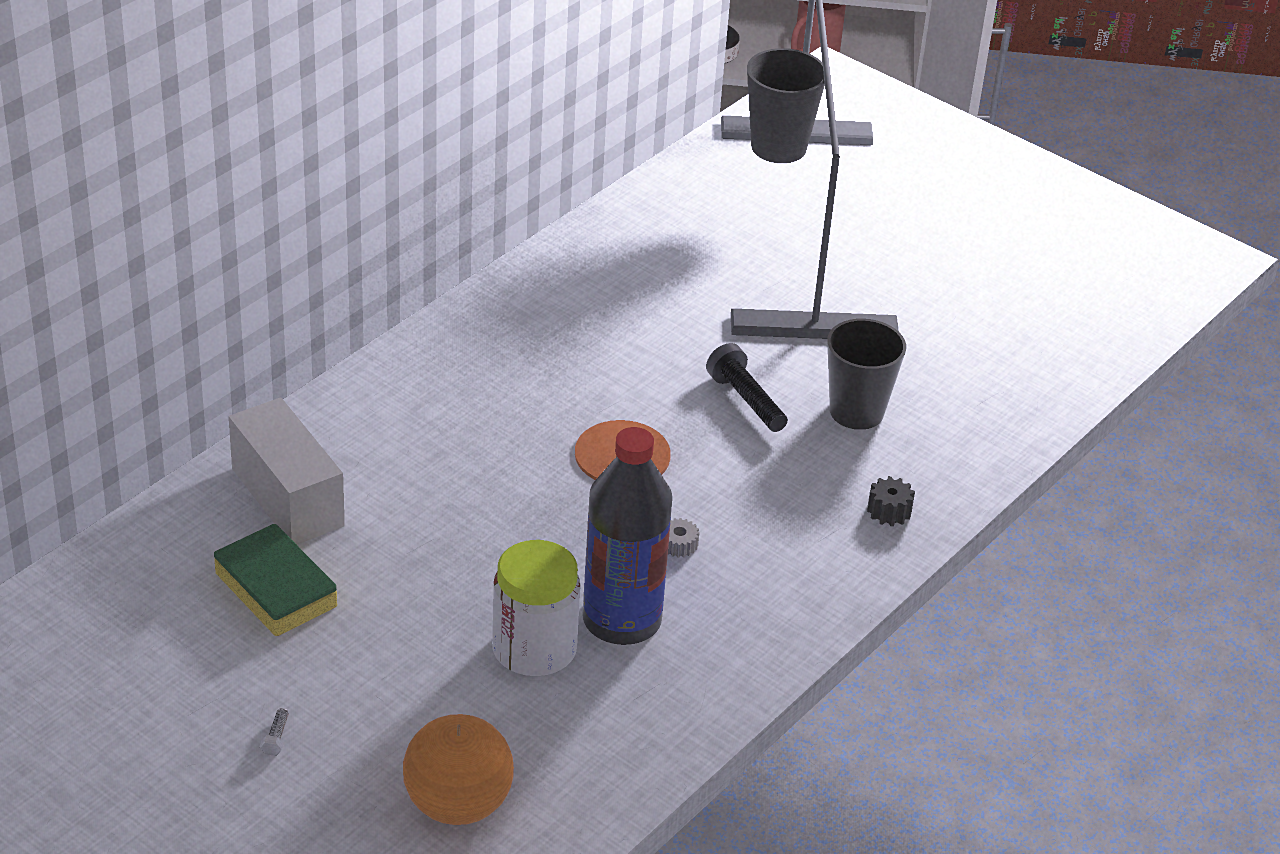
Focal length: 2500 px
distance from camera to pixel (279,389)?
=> 2.52 m
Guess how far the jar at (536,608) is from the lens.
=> 1.98 m
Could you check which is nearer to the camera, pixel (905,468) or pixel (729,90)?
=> pixel (905,468)
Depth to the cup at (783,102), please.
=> 2.39 m
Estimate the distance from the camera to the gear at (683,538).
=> 2.15 m
